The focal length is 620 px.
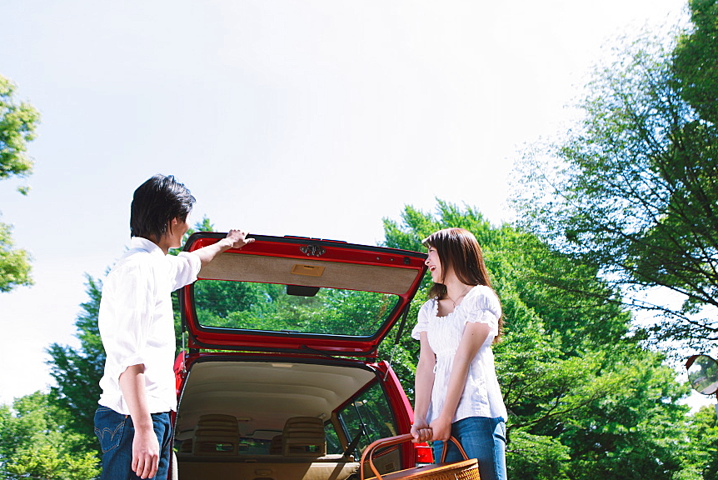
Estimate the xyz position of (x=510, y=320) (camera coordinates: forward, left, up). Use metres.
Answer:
(14.98, -3.68, -1.96)

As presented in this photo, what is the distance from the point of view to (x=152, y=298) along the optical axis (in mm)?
2058

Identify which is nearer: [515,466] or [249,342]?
[249,342]

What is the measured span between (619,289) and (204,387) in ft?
36.2

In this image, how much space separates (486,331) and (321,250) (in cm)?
129

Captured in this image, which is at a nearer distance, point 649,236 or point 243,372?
point 243,372

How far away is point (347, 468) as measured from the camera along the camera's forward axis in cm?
474

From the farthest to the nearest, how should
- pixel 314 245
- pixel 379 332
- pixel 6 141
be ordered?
pixel 6 141 > pixel 379 332 > pixel 314 245

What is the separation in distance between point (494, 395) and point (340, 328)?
6.33 feet

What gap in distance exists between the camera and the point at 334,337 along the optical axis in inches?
160

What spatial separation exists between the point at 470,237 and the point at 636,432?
58.0 feet

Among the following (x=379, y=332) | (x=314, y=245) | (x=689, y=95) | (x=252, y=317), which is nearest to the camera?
(x=314, y=245)

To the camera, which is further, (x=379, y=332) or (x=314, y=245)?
(x=379, y=332)

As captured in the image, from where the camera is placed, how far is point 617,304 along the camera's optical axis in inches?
526

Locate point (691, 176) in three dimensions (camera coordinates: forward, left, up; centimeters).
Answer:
(1212, -658, 126)

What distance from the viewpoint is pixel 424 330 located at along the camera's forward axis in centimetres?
275

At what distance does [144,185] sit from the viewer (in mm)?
2286

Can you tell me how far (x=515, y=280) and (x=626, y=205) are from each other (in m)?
4.37

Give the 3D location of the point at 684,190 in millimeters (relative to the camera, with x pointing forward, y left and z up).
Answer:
(12350, -6553, 997)

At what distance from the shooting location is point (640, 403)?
17688 millimetres

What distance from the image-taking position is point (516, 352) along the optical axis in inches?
545

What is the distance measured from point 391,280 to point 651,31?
12217 millimetres

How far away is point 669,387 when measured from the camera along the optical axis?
1962cm
